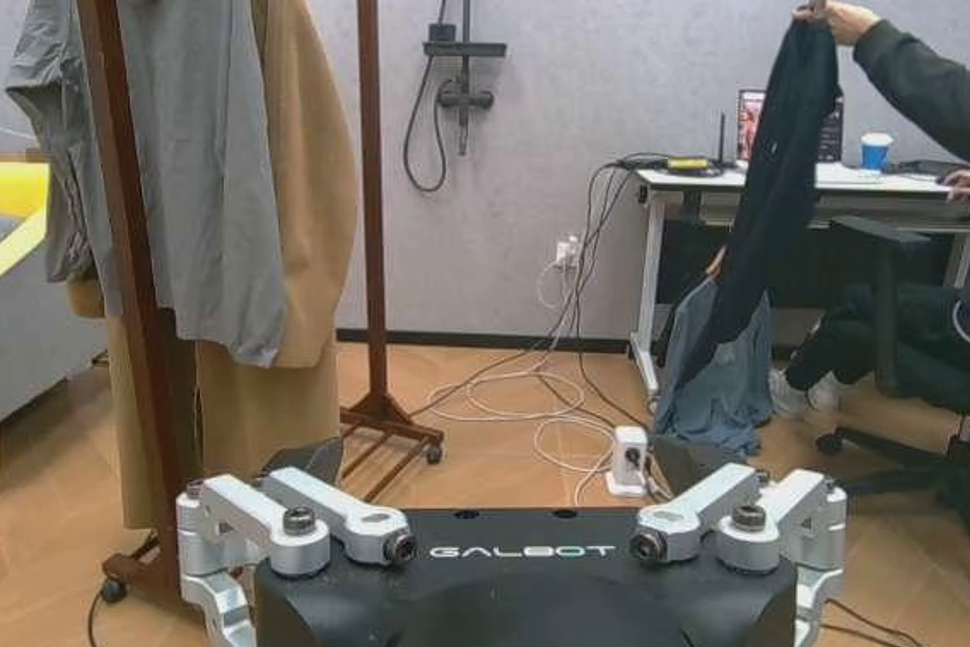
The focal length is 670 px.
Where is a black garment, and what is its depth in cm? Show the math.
Location: (801, 91)
Edges: (742, 201), (809, 221)
Size in pixels = sqrt((809 - 742)^2 + (221 - 201)^2) = 70 px
Actual size ≈ 13.2 cm
Distance = focal length * actual size / size in pixels = 670 * 13.2 / 70 = 126.3 cm
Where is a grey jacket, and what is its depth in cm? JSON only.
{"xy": [723, 405], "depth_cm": 192.3}
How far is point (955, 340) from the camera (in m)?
1.435
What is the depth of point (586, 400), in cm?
218.8
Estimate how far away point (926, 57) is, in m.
1.162
